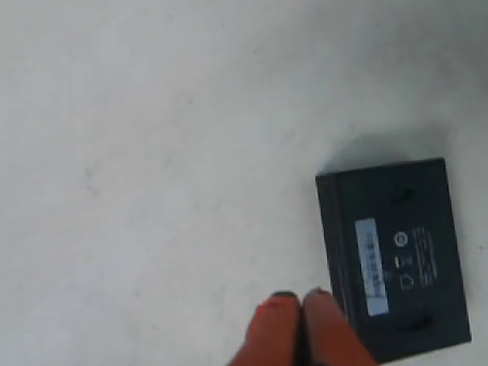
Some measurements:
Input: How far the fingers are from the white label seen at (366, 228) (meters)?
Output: around 0.100m
